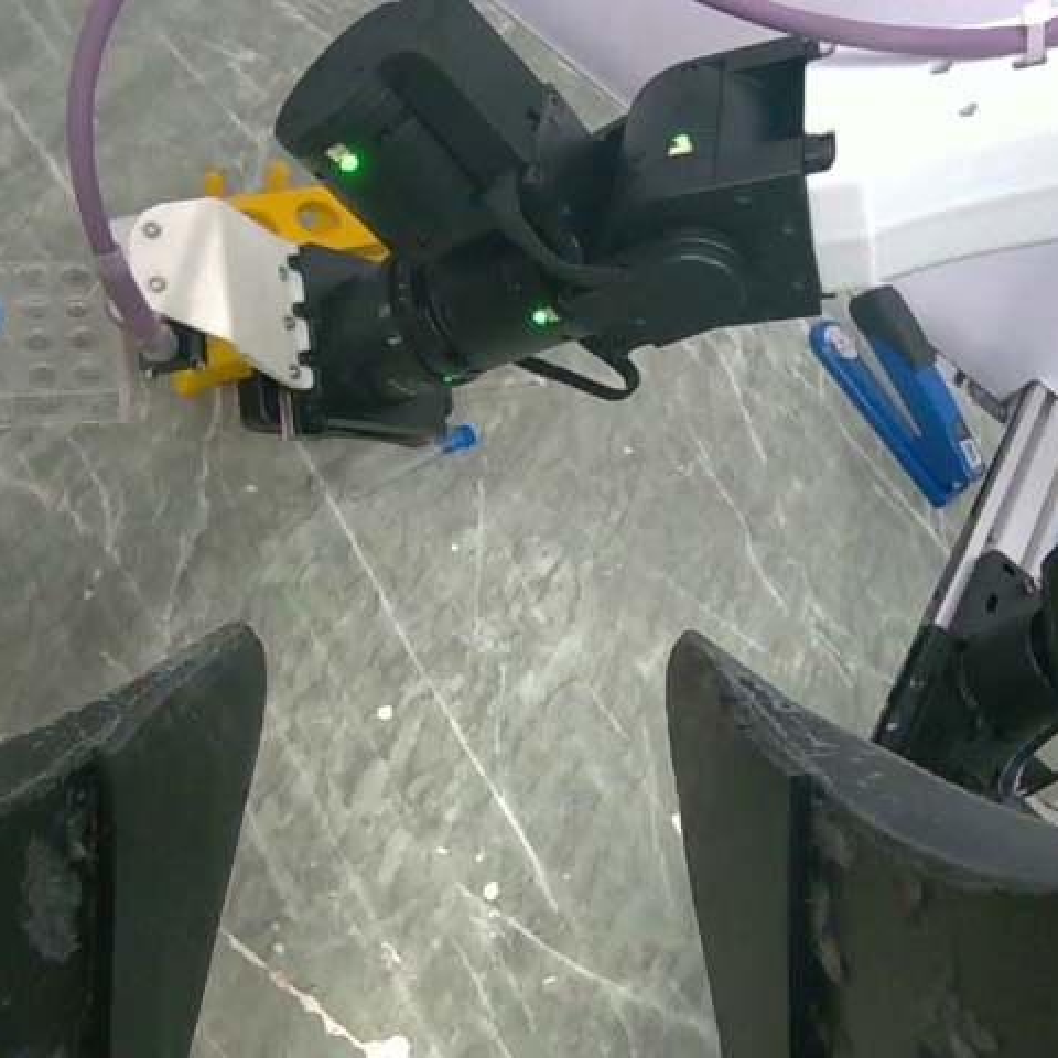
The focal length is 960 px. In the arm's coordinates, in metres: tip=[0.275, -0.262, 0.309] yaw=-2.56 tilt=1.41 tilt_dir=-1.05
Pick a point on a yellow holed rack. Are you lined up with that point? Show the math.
Yellow holed rack: at (294, 210)
Spot straight below the gripper: (254, 903)
Gap right in the image ≈ -0.031 m, after correcting for the viewing angle (in raw pixels, the point is right of the landing spot)
Gap up in the image ≈ 0.293 m
Image right, in the arm's axes = (cos(yaw), sin(yaw)) = (cos(-2.56), sin(-2.56)) = (-0.836, -0.549)
Image up, in the arm's axes = (-sin(yaw), cos(yaw)) = (0.549, -0.836)
Move = gap right * image right + gap up * image up = -0.031 * (-0.836, -0.549) + 0.293 * (0.549, -0.836) = (0.187, -0.228) m
Target = tip + move = (0.275, -0.262) + (0.187, -0.228) = (0.462, -0.490) m
Length of the move = sqrt(0.187^2 + (-0.228)^2) = 0.295 m
Lined up (within 0.02 m)? 0.295 >= 0.02, so no
